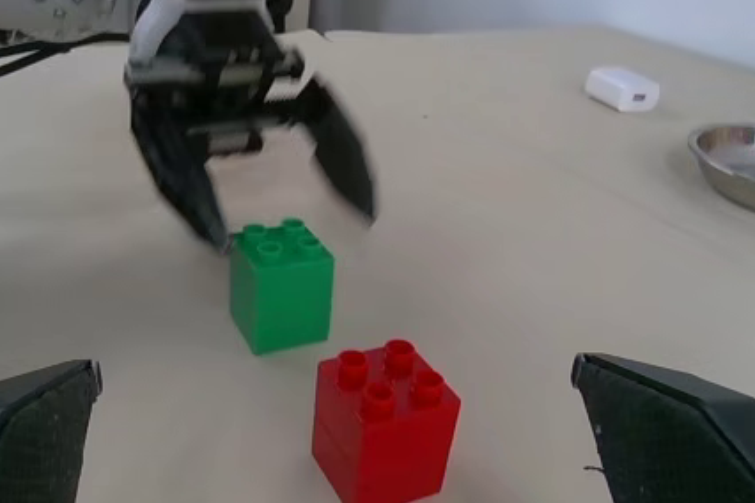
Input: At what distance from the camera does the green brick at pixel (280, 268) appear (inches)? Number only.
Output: 10.0
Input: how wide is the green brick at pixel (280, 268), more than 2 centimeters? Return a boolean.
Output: True
